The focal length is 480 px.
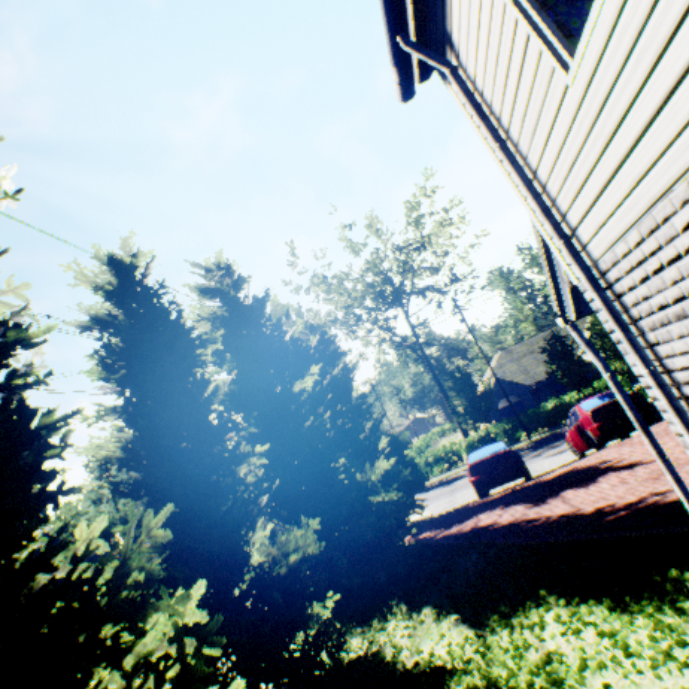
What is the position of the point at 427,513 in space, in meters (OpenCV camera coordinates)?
(4.03, 8.59, 25.86)

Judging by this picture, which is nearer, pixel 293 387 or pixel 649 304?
pixel 649 304

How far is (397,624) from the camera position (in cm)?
915

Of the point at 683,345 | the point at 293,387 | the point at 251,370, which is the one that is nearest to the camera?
the point at 683,345

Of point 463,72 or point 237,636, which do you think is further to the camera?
point 237,636

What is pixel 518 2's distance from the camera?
341 centimetres

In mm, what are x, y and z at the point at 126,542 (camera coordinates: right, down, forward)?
(-1715, 1524, 3663)

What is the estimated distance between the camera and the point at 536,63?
11.7ft

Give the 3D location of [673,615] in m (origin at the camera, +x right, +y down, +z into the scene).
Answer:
(3.38, 2.80, 5.63)

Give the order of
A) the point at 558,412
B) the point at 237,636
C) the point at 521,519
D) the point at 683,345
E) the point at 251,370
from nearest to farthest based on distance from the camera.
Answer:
the point at 683,345 < the point at 237,636 < the point at 521,519 < the point at 251,370 < the point at 558,412

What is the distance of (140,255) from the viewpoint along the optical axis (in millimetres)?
9865

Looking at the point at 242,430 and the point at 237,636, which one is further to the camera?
the point at 242,430

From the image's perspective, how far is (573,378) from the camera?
116 ft

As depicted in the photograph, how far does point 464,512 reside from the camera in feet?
51.2

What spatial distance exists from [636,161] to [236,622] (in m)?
7.90

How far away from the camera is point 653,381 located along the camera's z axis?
4.33 meters

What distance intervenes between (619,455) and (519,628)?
7575 millimetres

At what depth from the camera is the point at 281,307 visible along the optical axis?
20.6 meters

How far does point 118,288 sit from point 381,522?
8279 mm

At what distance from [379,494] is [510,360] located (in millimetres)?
43007

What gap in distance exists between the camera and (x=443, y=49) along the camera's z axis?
517 cm

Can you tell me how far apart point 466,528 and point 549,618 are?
522cm

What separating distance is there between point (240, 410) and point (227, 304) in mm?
3470
